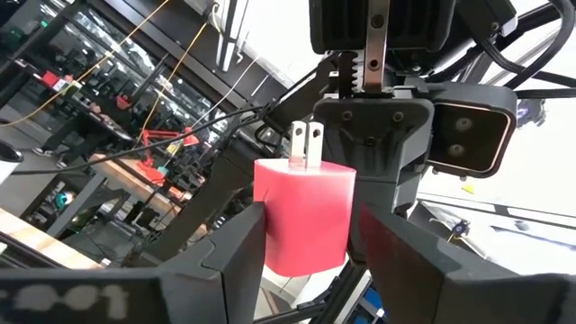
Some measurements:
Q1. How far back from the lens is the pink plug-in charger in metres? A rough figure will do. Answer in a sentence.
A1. The camera is 0.10 m from the pink plug-in charger.

